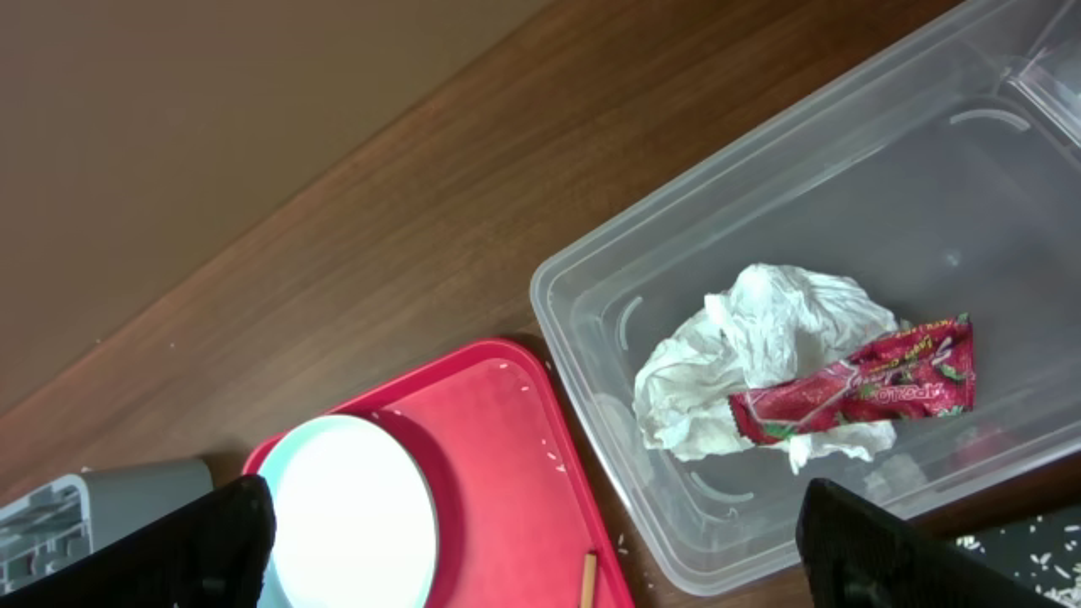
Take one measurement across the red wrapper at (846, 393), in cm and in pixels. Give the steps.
Actual size ≈ 13.2 cm
Edges: (737, 422), (972, 361)
Size in the image = √((972 − 737)² + (422 − 361)²) = 243 px
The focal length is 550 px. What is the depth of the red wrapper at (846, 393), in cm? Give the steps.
Distance = focal length × actual size ÷ size in the image = 550 × 13.2 ÷ 243 = 29.9 cm
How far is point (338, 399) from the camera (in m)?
0.466
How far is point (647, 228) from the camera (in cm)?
31.3
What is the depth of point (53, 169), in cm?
39.6
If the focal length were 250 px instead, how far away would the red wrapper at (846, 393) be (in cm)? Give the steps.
Distance = focal length × actual size ÷ size in the image = 250 × 13.2 ÷ 243 = 13.6 cm
